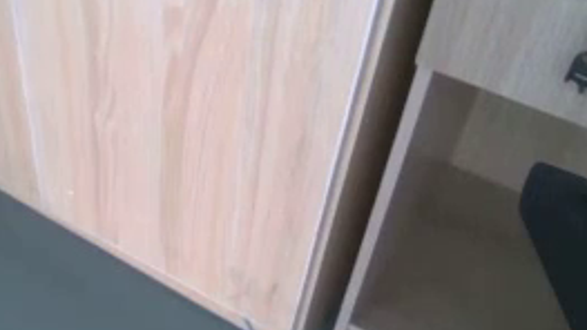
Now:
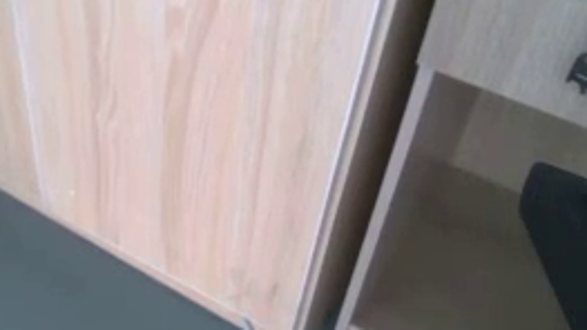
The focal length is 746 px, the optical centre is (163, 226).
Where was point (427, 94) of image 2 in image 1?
[425, 94]
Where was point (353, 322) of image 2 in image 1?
[352, 321]
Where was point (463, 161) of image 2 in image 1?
[461, 160]
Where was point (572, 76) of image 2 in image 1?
[570, 76]
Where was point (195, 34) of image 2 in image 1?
[193, 34]
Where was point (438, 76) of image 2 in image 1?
[437, 76]
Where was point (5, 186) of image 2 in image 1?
[4, 186]
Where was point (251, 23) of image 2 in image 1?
[249, 23]
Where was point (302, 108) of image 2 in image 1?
[301, 108]
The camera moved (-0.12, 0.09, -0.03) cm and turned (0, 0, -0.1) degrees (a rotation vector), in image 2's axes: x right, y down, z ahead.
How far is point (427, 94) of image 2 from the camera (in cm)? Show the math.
In image 1: (425, 94)
Lens distortion: small
With the camera's turn undone = (425, 94) rotated by (0, 0, 0.1) degrees = (425, 94)
Parallax in x = 425 − 427 = -2 px, too small to triangulate
Depth by eye ≈ 68.9 cm
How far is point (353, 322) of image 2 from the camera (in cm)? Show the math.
In image 1: (352, 321)
Lens distortion: small
With the camera's turn undone = (352, 321) rotated by (0, 0, 0.1) degrees = (352, 321)
Parallax in x = 352 − 353 = -1 px, too small to triangulate
Depth by eye ≈ 97.9 cm
